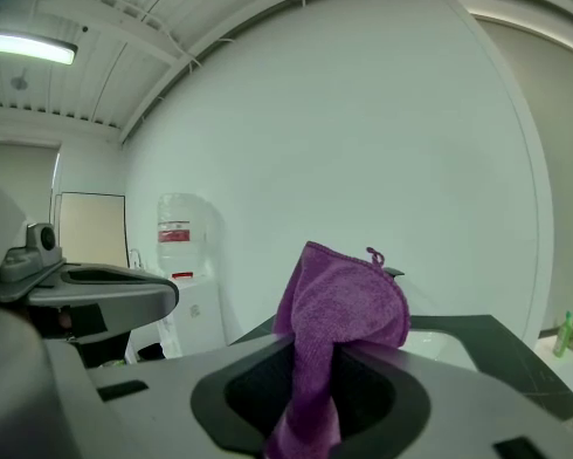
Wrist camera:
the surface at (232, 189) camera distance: 96.7 centimetres
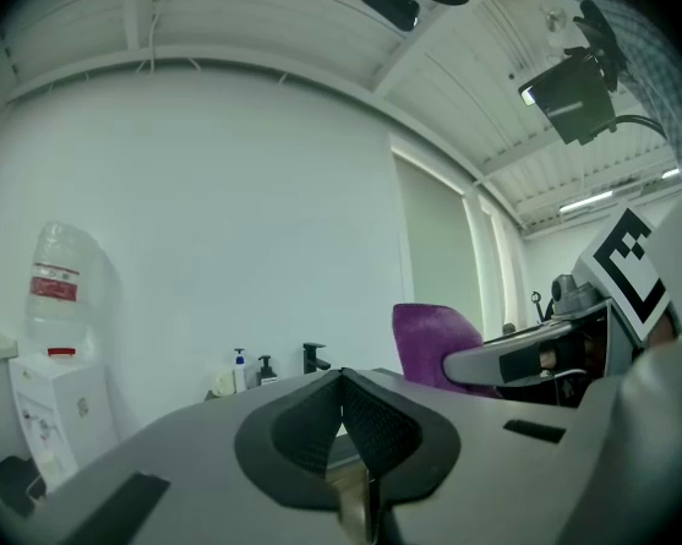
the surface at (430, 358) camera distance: 14.0 centimetres
